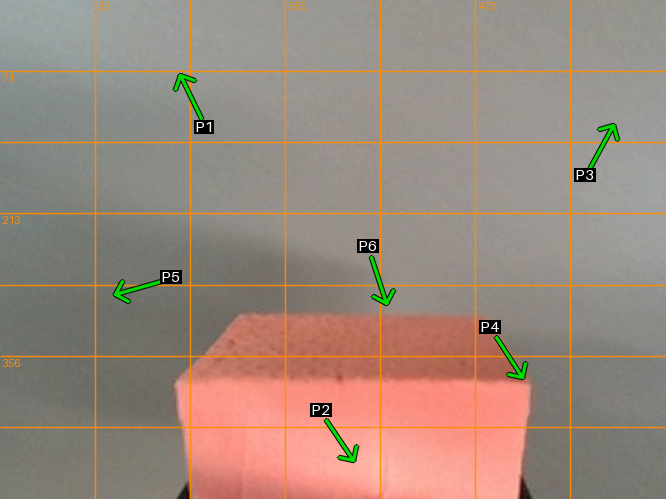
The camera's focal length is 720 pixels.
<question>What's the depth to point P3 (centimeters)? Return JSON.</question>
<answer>{"answer_cm": 23}</answer>
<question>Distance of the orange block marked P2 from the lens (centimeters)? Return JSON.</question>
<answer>{"answer_cm": 12}</answer>
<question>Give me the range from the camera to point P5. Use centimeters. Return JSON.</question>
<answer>{"answer_cm": 25}</answer>
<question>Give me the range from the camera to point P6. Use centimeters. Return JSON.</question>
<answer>{"answer_cm": 24}</answer>
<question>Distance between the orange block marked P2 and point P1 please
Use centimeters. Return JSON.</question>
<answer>{"answer_cm": 16}</answer>
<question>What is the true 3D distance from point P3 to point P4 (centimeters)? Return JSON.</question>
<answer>{"answer_cm": 14}</answer>
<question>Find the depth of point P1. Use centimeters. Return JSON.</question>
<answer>{"answer_cm": 24}</answer>
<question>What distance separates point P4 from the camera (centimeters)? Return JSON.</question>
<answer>{"answer_cm": 12}</answer>
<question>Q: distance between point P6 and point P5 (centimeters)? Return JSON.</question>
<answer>{"answer_cm": 9}</answer>
